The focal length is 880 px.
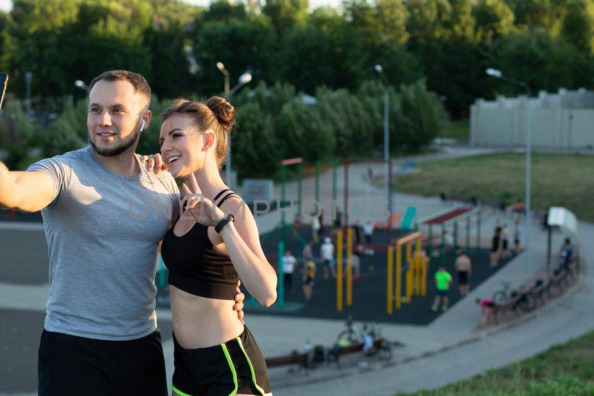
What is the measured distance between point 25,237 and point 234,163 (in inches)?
699

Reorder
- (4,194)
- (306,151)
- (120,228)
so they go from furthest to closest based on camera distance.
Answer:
(306,151)
(120,228)
(4,194)

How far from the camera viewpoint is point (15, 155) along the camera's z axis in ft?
177

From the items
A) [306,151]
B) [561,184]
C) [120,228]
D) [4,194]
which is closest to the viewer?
[4,194]

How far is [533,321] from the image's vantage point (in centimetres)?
2341

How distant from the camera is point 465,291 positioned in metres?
26.3

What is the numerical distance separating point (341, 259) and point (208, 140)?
20.4 meters

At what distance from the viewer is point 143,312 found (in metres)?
4.17

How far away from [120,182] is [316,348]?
15662 mm

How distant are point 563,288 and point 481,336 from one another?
5614mm

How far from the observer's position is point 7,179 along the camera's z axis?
3441 millimetres

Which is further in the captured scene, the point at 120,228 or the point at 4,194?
the point at 120,228

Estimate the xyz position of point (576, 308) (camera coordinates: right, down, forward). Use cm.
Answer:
(777, 307, 2486)

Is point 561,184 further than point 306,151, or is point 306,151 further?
point 306,151

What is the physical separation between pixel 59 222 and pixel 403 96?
64921 millimetres

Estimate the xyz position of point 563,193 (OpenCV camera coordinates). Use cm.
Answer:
(1345, -23, 4519)

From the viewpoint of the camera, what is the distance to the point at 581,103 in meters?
73.9

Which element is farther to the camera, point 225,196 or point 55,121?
point 55,121

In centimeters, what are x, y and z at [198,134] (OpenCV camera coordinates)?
(-49, -31, 433)

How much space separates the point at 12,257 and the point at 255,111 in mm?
23829

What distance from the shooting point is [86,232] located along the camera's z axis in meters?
3.99

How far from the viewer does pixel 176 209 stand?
431 cm

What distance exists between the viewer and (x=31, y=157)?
55.6 meters
